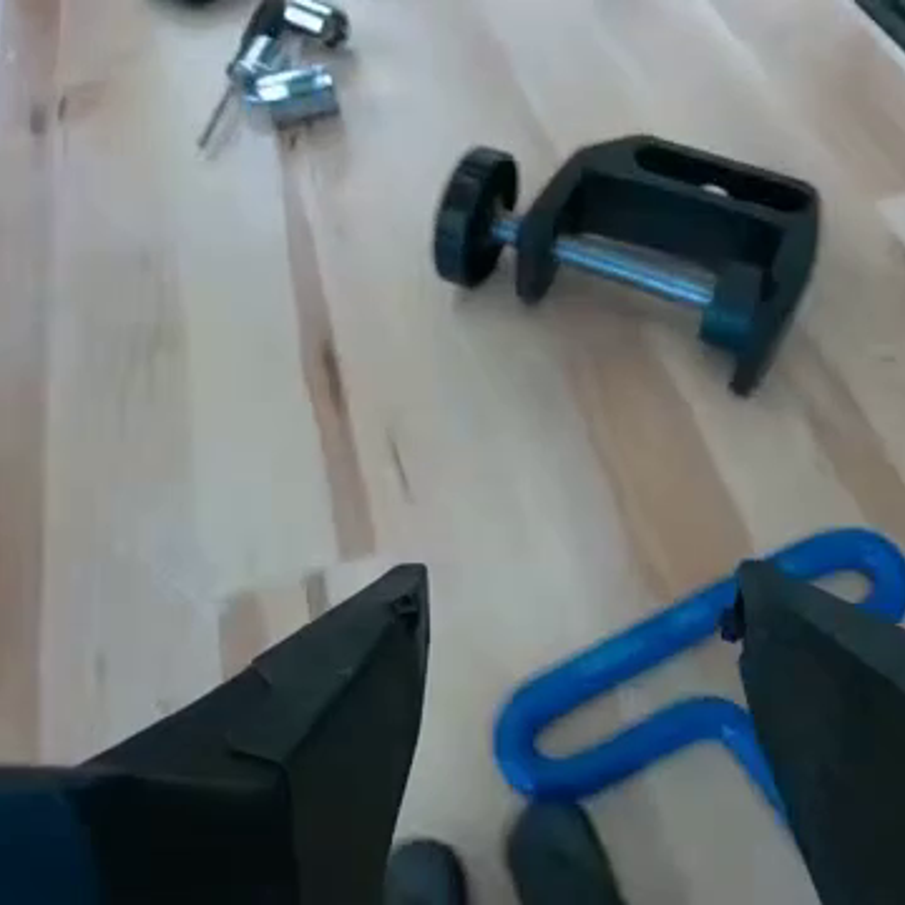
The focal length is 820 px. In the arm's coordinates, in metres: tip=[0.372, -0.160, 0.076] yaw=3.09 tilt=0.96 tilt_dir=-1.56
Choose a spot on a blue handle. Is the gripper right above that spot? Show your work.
Blue handle: at (644, 652)
Where the gripper would land: (601, 756)
Gap right in the picture ≈ 0.011 m
Gap up in the picture ≈ 0.023 m
Picture right, in the arm's axes = (cos(yaw), sin(yaw)) = (cos(3.09), sin(3.09)) = (-0.999, 0.052)
Picture up, in the arm's axes = (-sin(yaw), cos(yaw)) = (-0.052, -0.999)
Move = gap right · picture right + gap up · picture up = 0.011 · (-0.999, 0.052) + 0.023 · (-0.052, -0.999) = (-0.012, -0.022) m
New position = tip + move = (0.372, -0.160) + (-0.012, -0.022) = (0.360, -0.182) m
Length of the move = √((-0.012)² + (-0.022)²) = 0.025 m
Lined up (within 0.02 m)? 0.025 ≥ 0.02, so no
